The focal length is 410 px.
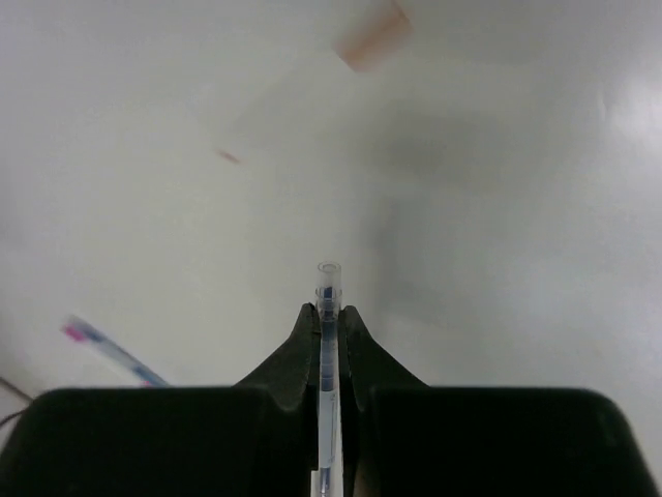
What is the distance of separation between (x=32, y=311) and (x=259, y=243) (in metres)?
0.367

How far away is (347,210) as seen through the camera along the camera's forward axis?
0.724 ft

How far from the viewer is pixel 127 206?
309 millimetres

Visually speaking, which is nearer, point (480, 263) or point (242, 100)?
point (480, 263)

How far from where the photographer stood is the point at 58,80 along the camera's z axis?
0.969ft

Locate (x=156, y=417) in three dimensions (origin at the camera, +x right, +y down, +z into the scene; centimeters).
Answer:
(-1.5, 1.3, 3.2)

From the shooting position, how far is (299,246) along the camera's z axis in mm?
244

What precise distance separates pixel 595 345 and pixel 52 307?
492 mm

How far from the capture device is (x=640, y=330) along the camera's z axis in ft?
0.568

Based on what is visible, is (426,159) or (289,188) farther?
(289,188)

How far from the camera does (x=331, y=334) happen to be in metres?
0.112

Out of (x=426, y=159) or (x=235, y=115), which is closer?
(x=426, y=159)

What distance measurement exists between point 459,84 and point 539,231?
0.073 m

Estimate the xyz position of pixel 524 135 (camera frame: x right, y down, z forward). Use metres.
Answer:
(0.077, -0.049, 0.168)

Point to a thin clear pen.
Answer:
(328, 311)

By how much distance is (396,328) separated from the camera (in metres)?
0.232

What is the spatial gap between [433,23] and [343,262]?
0.412 feet

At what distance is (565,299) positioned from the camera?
0.184m
